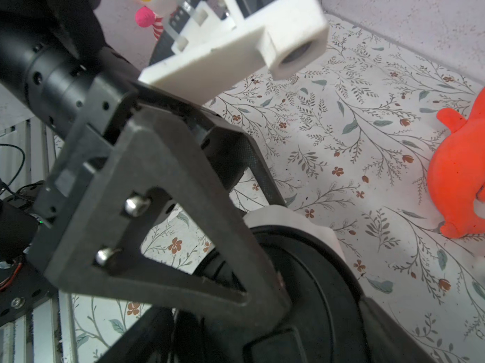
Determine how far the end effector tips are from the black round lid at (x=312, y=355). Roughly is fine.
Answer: It's 2 centimetres.
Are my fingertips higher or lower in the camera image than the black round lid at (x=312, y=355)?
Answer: In the camera image, the fingertips appear higher than the black round lid at (x=312, y=355).
